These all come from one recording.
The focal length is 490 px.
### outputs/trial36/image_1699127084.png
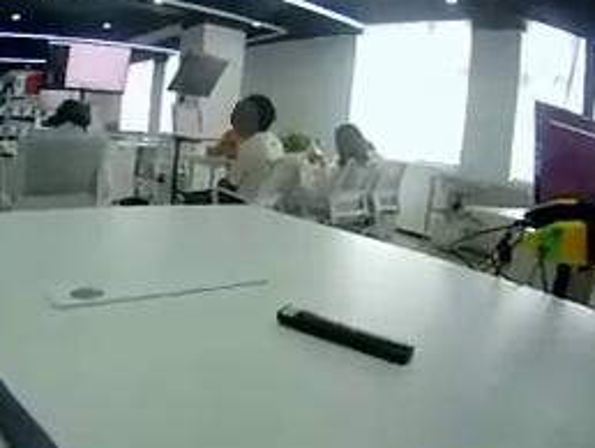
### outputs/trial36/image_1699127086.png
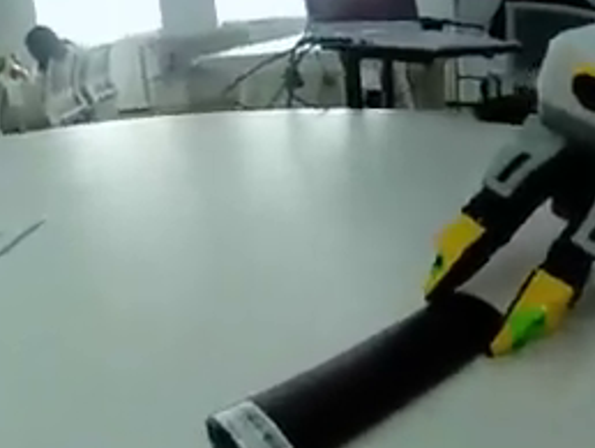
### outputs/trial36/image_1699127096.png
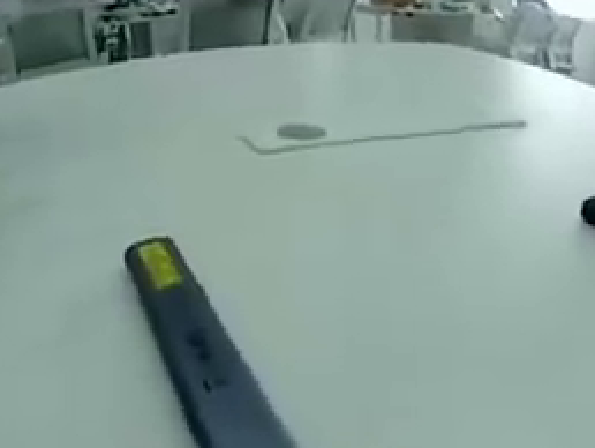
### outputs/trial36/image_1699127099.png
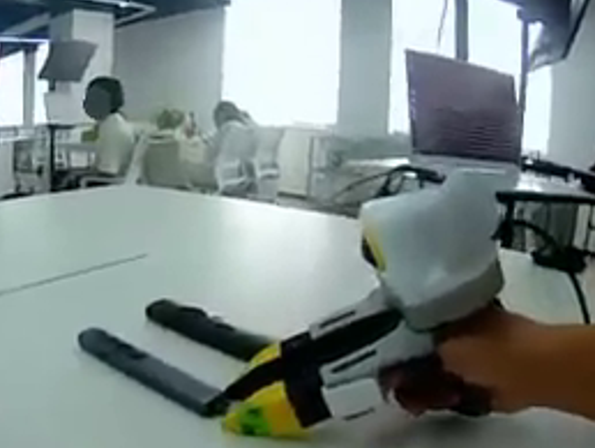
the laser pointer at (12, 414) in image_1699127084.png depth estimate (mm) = 251
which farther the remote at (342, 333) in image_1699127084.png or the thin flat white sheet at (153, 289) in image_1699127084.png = thin flat white sheet
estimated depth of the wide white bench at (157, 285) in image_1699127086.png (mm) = 288
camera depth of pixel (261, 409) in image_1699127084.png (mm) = 336
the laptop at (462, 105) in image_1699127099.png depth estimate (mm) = 991
